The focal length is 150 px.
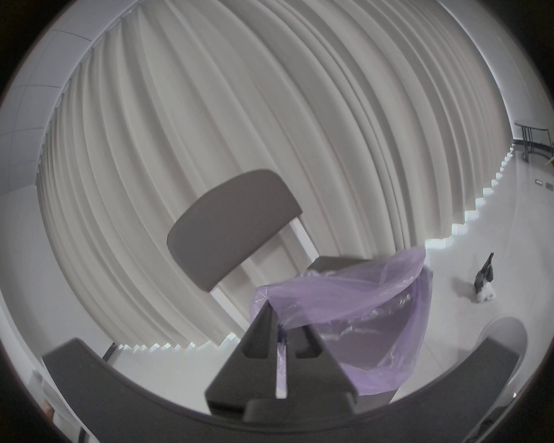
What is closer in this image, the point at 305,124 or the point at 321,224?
the point at 305,124

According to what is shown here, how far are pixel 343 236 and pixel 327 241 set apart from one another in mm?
75

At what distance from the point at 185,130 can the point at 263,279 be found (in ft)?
2.22

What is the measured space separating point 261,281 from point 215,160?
534 mm

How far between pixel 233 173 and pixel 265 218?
0.748ft

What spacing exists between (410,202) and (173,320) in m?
1.48

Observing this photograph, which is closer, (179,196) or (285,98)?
(285,98)

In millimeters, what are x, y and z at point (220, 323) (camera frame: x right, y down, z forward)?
(-335, 613, 769)

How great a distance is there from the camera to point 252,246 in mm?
420

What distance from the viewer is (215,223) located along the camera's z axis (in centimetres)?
37.0

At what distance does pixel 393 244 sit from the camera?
0.60m

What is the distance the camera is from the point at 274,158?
0.48m

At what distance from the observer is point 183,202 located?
521 millimetres

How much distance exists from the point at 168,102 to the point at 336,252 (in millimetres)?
982

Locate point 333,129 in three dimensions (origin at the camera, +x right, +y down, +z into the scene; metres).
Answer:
(0.211, -0.339, 0.476)

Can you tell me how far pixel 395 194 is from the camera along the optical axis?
506 millimetres

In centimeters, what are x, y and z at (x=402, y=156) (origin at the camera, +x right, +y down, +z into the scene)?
(53.5, -28.0, 48.5)

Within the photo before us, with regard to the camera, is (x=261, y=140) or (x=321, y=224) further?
(x=321, y=224)

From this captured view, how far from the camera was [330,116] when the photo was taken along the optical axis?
0.45 meters

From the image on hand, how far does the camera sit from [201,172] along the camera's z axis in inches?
19.22

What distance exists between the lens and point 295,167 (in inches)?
20.94
